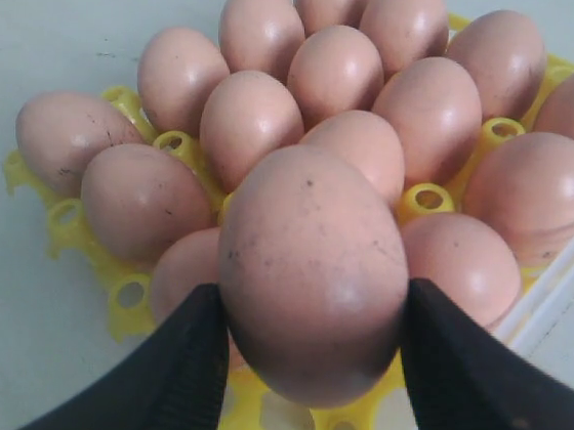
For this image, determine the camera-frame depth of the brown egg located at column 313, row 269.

9.6cm.

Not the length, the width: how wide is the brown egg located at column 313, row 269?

3.9cm.

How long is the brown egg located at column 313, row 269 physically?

5.6cm.

